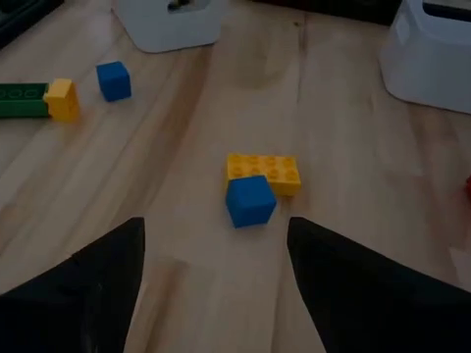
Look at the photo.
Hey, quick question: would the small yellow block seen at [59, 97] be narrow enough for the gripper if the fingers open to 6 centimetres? yep
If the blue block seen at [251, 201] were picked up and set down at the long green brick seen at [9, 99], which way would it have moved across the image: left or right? left
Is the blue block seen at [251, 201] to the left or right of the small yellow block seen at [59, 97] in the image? right
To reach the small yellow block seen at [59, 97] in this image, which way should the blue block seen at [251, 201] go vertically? up
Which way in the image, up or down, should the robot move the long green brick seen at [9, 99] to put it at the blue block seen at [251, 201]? down
